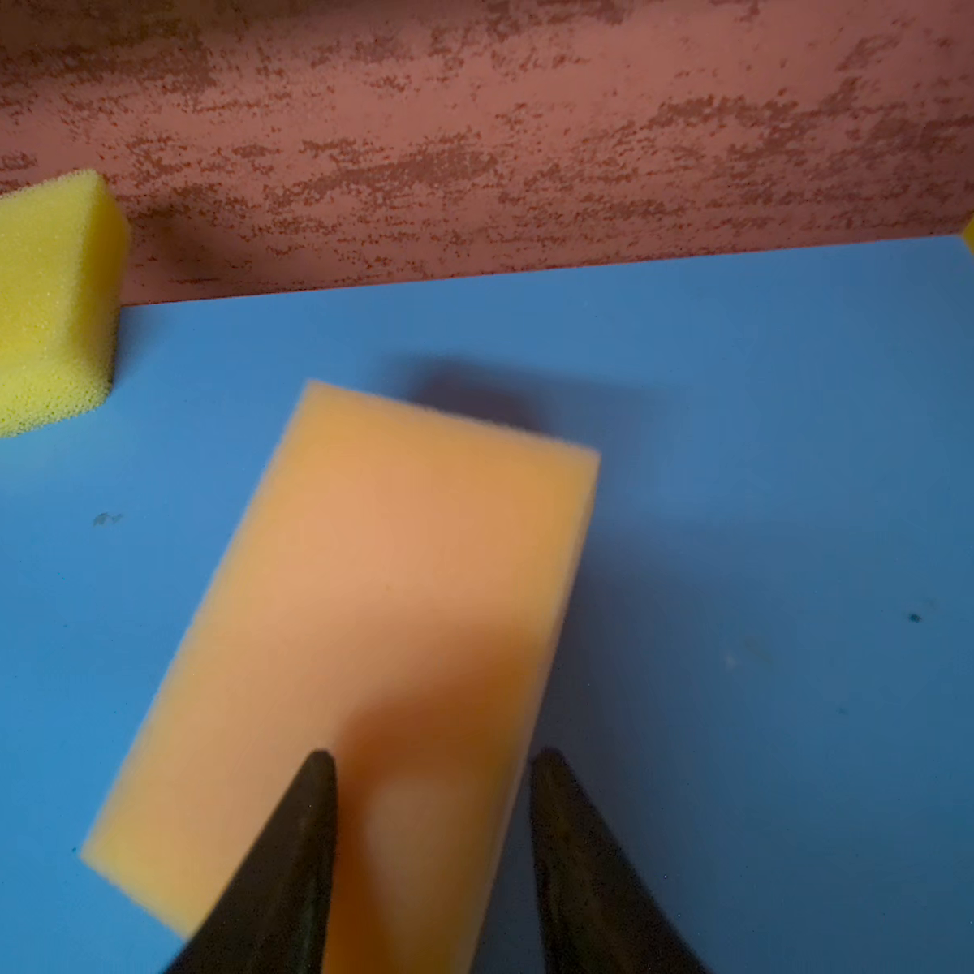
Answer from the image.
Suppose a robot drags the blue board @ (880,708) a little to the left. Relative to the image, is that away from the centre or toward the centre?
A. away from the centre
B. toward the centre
B. toward the centre
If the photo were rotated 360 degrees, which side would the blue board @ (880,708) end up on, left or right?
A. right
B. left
A. right
